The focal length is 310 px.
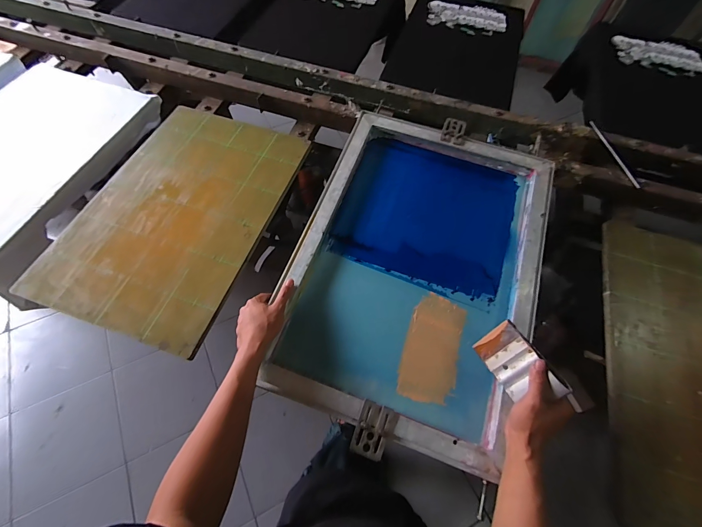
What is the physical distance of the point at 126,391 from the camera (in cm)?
146.0

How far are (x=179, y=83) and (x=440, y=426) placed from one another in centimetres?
112.9

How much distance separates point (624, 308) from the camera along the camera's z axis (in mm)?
643

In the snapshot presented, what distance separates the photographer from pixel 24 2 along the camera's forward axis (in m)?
1.09

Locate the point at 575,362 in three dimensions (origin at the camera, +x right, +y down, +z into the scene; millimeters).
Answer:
(991, 437, 1374)

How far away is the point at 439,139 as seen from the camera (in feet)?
2.49

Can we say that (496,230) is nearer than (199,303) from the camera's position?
No

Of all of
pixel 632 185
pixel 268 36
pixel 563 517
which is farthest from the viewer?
pixel 563 517

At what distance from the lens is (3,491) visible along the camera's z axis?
52.19 inches

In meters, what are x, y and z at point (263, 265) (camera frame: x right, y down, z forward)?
(-0.417, 0.009, 1.482)

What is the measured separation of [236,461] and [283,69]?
1.01 meters

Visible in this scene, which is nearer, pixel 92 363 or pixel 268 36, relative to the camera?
pixel 268 36

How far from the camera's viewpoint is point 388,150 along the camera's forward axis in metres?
0.78

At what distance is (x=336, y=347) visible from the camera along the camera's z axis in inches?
23.22

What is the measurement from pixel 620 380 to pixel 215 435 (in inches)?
27.83

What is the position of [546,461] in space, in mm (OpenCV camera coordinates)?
(987, 996, 1564)

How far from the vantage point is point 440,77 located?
1.04 metres

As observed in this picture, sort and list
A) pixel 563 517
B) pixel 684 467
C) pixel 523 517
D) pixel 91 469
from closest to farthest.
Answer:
1. pixel 523 517
2. pixel 684 467
3. pixel 91 469
4. pixel 563 517

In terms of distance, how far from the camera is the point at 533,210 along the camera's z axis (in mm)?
685

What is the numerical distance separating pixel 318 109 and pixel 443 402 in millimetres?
778

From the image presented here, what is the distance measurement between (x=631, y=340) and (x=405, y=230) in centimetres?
49.5

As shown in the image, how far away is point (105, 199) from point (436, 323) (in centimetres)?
81.5

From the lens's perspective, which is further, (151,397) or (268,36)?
(151,397)
